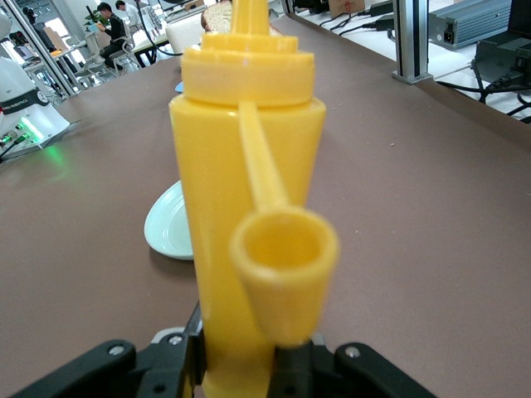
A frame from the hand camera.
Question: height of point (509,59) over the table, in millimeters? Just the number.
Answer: 36

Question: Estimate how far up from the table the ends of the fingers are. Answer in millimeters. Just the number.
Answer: 118

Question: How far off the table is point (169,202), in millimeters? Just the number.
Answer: 17

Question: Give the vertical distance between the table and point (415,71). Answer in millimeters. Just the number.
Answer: 19

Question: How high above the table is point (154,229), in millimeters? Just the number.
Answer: 19

